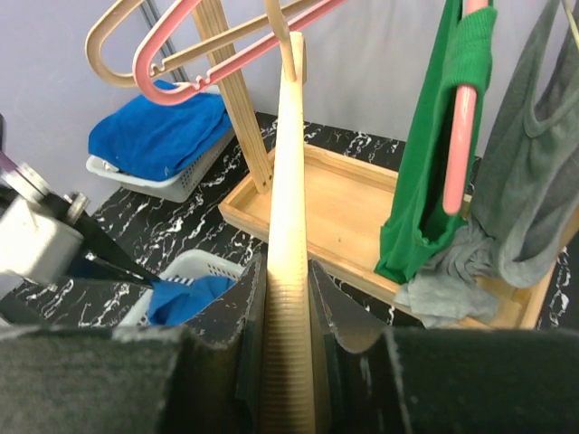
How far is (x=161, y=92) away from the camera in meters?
0.390

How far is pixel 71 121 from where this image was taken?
0.811 metres

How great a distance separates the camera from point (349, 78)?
0.763 m

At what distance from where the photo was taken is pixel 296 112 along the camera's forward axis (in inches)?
6.29

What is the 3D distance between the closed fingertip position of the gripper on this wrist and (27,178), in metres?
0.198

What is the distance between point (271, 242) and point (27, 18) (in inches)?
33.62

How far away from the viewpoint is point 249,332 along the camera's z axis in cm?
7.6

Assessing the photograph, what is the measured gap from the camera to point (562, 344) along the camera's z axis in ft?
0.110

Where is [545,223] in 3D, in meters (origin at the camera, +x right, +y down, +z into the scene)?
(0.257, 0.003, 0.357)

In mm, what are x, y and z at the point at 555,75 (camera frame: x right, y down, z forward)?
(266, -147, 354)

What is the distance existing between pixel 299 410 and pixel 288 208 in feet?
0.223

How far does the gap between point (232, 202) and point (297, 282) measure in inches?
24.76

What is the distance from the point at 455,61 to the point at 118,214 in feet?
2.656

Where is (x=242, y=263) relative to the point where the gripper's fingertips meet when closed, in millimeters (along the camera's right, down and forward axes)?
(-97, 64, 540)

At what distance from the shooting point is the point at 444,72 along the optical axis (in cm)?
23.3

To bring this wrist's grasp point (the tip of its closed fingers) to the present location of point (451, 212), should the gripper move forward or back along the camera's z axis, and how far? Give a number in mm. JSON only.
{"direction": "forward", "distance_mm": 90}

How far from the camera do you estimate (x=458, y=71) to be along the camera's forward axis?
0.213 metres

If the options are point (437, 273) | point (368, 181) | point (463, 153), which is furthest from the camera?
point (368, 181)

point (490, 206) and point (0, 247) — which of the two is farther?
point (490, 206)

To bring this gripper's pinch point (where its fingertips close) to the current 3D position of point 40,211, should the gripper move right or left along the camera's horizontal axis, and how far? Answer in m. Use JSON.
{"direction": "left", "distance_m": 0.172}

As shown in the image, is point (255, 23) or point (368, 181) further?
point (368, 181)

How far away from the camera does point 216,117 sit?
2.647 feet

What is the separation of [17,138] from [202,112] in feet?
1.267

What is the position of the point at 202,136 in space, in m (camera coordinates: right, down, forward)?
(-0.199, -0.186, 0.775)

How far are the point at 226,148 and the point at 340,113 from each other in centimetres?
30.2

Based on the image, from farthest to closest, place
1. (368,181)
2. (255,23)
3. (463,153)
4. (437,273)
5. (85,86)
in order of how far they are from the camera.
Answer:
(85,86)
(368,181)
(437,273)
(255,23)
(463,153)
